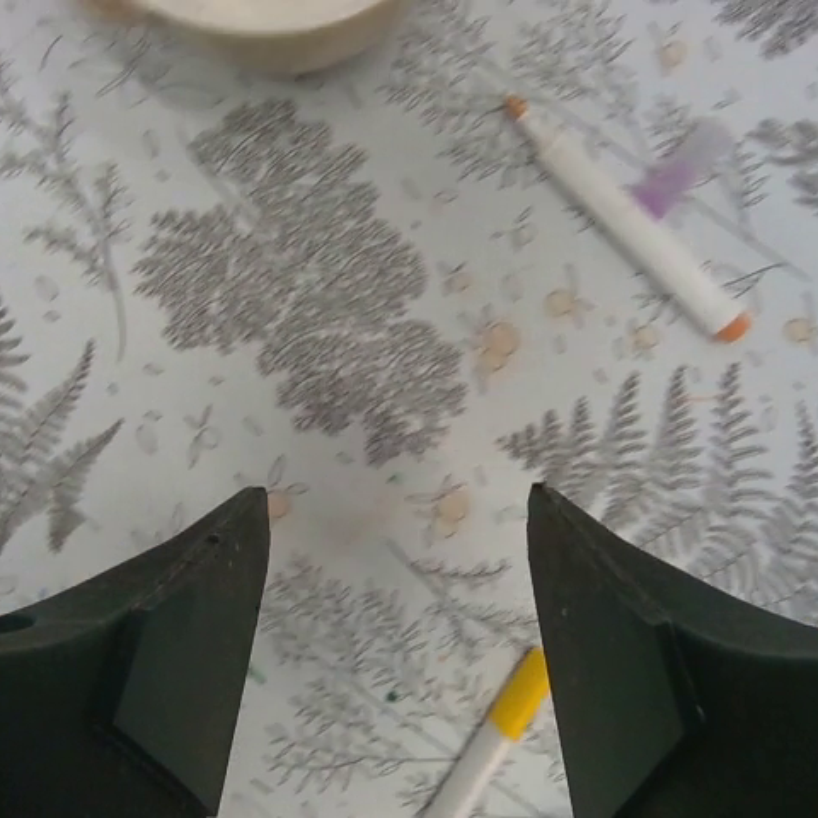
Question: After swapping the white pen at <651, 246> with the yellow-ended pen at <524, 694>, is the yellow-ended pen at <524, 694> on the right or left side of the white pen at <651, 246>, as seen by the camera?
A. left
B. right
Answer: B

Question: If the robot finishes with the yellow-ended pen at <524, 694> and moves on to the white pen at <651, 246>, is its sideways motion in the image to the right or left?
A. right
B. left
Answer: A

